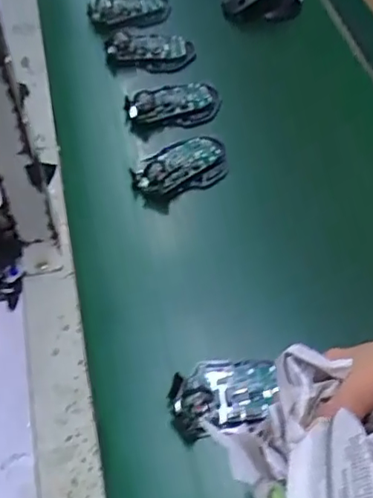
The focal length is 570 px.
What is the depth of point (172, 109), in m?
0.678
